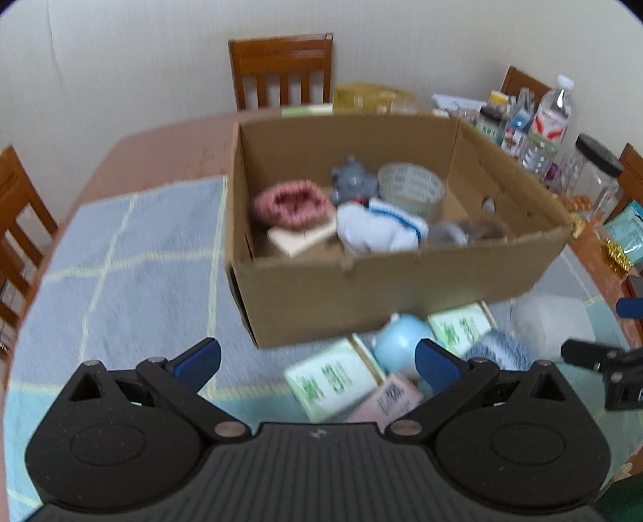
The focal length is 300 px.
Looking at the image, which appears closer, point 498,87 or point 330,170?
point 330,170

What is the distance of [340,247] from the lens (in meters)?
0.295

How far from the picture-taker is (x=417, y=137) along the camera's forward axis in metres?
0.343

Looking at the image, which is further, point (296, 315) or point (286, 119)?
point (286, 119)

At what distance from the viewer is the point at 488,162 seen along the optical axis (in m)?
0.302

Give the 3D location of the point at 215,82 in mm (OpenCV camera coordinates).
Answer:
(-402, -734, 955)

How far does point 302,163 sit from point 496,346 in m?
0.286

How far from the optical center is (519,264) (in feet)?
0.683

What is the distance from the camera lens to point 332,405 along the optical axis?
191mm

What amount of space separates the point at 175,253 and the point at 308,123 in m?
0.207

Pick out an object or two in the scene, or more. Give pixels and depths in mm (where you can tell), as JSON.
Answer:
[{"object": "white sock", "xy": [380, 229], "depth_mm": 272}, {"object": "grey toy", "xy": [354, 183], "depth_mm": 310}, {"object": "clear bottle", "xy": [466, 233]}, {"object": "open cardboard box", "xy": [362, 281], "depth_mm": 178}]

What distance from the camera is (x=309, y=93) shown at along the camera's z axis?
3.370ft

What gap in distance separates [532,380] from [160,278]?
0.313m

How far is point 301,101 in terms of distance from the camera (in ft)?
3.454

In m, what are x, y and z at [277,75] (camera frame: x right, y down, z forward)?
(-0.156, -0.747, 0.970)

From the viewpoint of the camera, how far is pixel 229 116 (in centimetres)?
57.9

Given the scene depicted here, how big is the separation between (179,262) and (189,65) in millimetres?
1026

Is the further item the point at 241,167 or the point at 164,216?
the point at 164,216
